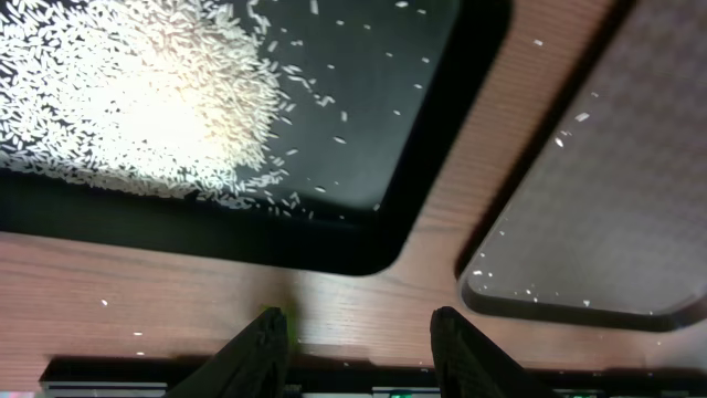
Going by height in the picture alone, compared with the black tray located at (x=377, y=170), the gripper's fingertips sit lower.
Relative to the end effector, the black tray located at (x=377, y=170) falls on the right.
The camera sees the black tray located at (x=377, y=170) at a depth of 23.8 centimeters.
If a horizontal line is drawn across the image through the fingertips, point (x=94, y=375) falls below it.
